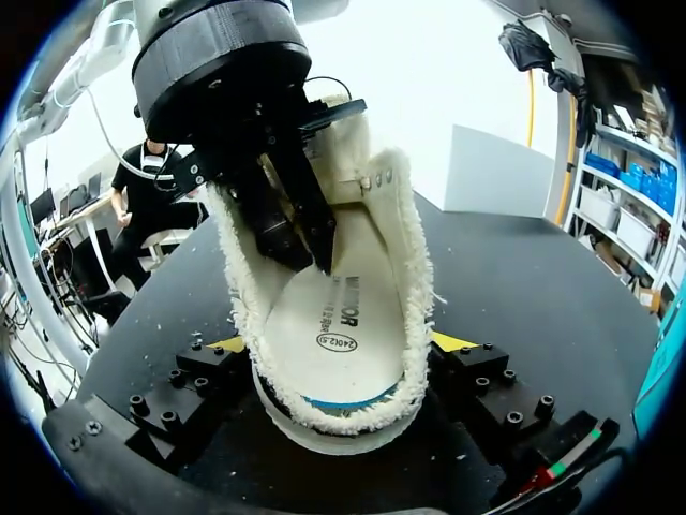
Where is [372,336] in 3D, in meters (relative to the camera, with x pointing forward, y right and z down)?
(0.100, 0.013, 0.037)

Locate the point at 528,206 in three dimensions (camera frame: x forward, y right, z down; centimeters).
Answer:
(34.2, 37.8, -10.0)

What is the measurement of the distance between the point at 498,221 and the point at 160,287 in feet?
1.518

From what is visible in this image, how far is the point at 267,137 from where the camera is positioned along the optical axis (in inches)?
4.10

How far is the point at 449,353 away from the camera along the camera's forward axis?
0.074 m

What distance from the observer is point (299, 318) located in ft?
0.361

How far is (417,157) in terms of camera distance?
15.95 inches

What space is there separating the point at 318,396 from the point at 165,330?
5.07 inches

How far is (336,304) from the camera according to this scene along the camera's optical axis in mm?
121

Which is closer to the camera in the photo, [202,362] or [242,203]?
[202,362]

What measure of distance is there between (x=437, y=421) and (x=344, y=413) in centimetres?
5.5

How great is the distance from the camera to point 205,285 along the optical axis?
165 mm

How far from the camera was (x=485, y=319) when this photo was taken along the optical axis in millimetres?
137

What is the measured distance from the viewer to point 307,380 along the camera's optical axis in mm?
76

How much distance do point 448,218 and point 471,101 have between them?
103.6 centimetres

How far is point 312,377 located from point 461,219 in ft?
1.025

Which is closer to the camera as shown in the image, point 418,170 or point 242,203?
point 242,203

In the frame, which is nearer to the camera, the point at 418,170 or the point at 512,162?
the point at 512,162

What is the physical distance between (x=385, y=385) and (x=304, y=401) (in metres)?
0.030

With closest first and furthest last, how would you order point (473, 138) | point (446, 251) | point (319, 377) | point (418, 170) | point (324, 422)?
point (324, 422)
point (319, 377)
point (446, 251)
point (473, 138)
point (418, 170)

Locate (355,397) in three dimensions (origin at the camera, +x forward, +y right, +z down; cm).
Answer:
(6.9, 0.4, 5.1)

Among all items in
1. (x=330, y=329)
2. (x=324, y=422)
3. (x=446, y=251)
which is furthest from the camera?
(x=446, y=251)

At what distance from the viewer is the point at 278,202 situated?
12.7 cm
